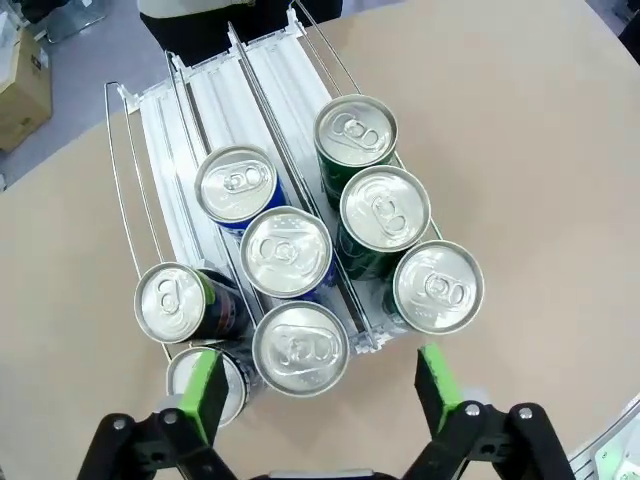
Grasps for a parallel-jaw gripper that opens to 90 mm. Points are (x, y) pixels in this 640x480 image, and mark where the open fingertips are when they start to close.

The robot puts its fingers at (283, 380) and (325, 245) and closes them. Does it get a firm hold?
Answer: No

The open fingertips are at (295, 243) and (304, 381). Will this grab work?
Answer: No

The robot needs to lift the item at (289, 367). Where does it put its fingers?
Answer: [[240, 288], [352, 301]]

